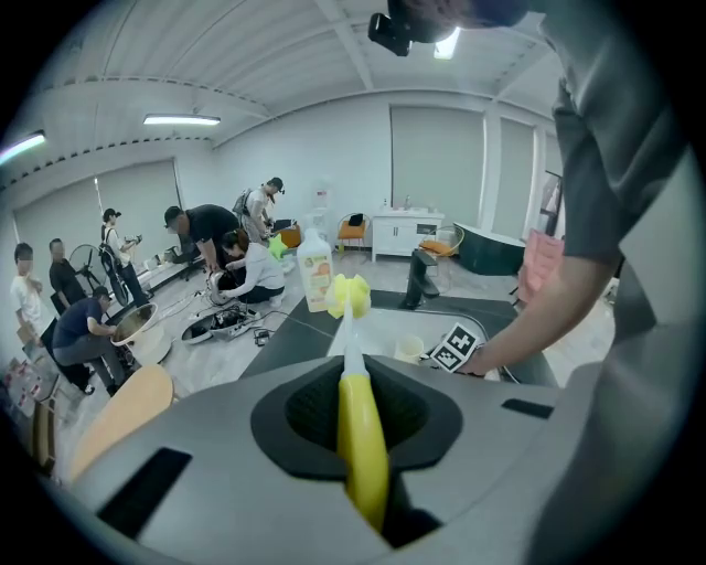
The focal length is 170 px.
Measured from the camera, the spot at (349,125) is 213 centimeters away.
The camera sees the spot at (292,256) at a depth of 260 centimeters.
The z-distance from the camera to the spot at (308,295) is 51 centimeters.
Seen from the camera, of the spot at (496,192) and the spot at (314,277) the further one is the spot at (496,192).
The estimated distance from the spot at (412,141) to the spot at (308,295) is 300 centimeters.
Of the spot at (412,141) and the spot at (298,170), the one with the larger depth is the spot at (298,170).
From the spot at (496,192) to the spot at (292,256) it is 353 centimeters.
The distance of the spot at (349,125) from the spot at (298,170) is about 119 centimeters.
